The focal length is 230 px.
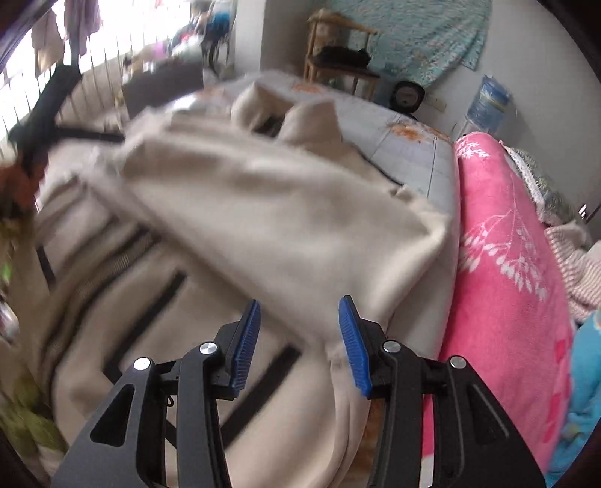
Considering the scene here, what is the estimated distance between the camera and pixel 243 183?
0.733 ft

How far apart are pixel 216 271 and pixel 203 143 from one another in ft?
0.590

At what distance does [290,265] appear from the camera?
17.7cm

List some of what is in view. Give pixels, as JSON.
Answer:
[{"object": "pink blanket", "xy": [508, 269]}]

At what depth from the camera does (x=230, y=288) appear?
0.569 ft

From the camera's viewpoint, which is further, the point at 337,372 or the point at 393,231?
the point at 393,231

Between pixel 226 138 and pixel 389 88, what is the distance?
1549mm

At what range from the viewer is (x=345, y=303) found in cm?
11.0

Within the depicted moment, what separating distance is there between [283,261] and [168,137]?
0.215 metres

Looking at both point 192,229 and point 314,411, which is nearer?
point 314,411

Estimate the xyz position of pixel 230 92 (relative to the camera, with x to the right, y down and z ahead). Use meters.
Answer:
(-0.148, -0.341, 0.407)

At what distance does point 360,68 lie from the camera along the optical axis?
3.237 feet

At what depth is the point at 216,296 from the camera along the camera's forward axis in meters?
0.170

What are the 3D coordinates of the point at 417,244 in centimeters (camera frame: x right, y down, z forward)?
(11.2, -0.3, 19.6)

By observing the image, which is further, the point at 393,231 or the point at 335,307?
the point at 393,231

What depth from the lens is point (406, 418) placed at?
0.044 metres

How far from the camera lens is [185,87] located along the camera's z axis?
109.1 cm

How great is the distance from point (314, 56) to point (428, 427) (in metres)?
1.574
